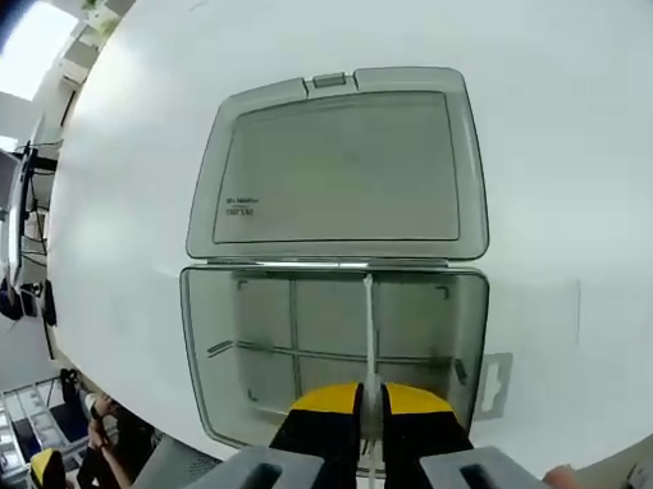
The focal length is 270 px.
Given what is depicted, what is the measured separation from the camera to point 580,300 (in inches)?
4.59

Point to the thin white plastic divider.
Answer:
(368, 336)

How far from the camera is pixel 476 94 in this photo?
144 mm

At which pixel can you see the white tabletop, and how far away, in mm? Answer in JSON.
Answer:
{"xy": [571, 144], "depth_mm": 122}

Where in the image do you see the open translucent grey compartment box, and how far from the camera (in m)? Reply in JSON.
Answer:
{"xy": [213, 348], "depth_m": 0.160}

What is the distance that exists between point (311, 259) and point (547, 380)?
0.178m

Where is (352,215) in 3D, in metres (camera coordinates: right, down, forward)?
(0.014, -0.015, 0.140)

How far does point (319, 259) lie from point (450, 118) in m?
0.107

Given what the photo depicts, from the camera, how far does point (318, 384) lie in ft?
0.540

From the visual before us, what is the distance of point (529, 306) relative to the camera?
0.129 m

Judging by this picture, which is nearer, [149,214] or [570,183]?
[570,183]

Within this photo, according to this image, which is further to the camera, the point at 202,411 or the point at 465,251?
the point at 202,411

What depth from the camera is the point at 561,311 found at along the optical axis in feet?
0.398

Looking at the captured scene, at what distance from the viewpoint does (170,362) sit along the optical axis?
0.208 m

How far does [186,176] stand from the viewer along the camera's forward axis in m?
0.208

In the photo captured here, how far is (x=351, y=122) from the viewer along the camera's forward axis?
150 millimetres

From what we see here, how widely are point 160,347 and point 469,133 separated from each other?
11.81 inches

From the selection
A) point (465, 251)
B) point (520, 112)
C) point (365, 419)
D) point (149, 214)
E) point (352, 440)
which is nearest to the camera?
point (352, 440)

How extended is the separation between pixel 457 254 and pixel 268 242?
0.098 metres

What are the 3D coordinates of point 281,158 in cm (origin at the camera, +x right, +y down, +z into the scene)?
(-2.9, -5.3, 15.9)
